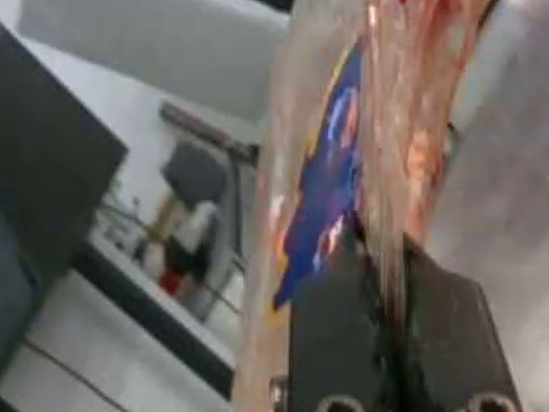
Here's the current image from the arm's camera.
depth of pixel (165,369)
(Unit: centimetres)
134.1 centimetres.

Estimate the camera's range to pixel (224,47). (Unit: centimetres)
163.9 centimetres.

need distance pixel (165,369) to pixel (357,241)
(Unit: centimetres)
125.6 centimetres.

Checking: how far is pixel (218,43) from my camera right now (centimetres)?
162.8 centimetres.

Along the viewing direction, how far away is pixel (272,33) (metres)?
1.573 metres.

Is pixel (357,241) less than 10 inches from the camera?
Yes.

